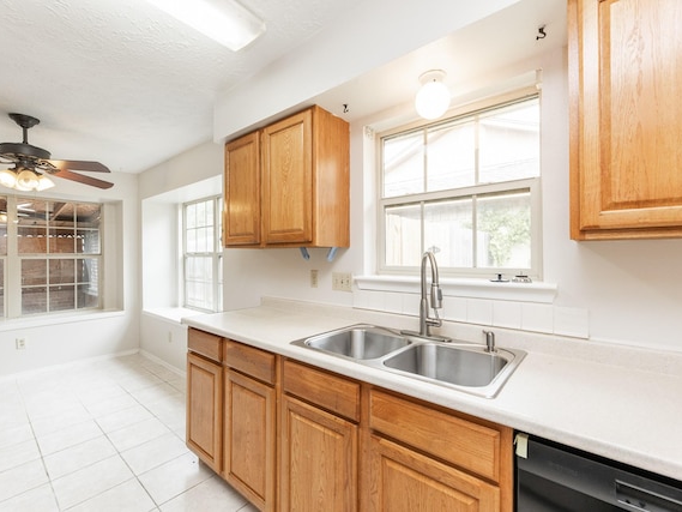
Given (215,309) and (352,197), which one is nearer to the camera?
(352,197)

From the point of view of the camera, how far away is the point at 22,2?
137 centimetres

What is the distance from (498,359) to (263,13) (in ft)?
6.02

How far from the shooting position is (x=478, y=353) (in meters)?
1.39

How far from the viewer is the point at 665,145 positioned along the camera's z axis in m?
0.94

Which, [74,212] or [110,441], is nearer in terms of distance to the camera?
[110,441]

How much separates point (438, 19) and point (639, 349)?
1400 millimetres

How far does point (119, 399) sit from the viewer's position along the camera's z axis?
289 centimetres

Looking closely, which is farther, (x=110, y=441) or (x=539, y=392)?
(x=110, y=441)

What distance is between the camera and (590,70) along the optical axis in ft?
3.39

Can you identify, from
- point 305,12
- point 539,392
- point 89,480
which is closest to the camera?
point 539,392

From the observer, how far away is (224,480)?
184cm

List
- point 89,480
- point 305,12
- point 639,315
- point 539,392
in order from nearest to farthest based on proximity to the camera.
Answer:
point 539,392 < point 639,315 < point 305,12 < point 89,480

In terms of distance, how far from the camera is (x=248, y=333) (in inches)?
64.4

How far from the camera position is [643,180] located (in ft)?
3.16

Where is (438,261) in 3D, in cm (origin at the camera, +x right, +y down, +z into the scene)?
(52, 3, 179)

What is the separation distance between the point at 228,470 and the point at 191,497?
0.27 metres

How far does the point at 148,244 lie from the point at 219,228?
1.19m

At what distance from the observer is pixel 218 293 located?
3743 millimetres

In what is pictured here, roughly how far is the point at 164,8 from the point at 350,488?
205 centimetres

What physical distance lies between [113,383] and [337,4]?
150 inches

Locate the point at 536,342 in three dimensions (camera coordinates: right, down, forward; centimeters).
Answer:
(79, 35, 135)

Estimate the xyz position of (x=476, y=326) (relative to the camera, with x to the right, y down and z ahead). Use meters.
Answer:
(0.61, 0.32, 1.50)
